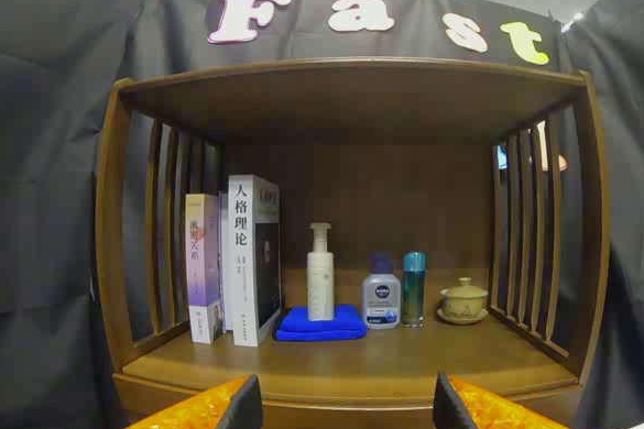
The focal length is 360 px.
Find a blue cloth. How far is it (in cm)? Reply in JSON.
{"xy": [302, 330], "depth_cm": 50.6}
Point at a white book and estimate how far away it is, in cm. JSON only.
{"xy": [253, 195], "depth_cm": 47.2}
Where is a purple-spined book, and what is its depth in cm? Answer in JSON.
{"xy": [199, 220], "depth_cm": 45.9}
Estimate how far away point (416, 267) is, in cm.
56.8
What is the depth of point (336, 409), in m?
0.32
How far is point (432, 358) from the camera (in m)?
0.44
